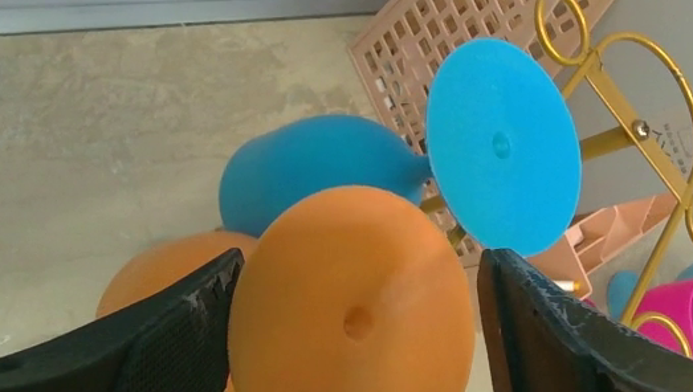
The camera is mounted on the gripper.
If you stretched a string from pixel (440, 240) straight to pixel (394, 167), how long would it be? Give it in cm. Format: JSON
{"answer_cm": 8.8}
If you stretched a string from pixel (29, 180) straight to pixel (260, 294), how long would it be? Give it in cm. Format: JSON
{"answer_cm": 37.4}
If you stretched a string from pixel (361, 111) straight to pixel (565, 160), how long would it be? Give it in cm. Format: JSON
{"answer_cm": 38.7}
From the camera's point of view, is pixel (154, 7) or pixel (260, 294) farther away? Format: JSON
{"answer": "pixel (154, 7)"}
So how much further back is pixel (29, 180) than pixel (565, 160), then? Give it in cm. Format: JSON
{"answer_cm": 24.5}
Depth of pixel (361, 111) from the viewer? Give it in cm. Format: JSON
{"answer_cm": 57.4}
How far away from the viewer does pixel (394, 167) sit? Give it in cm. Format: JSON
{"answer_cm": 24.8}
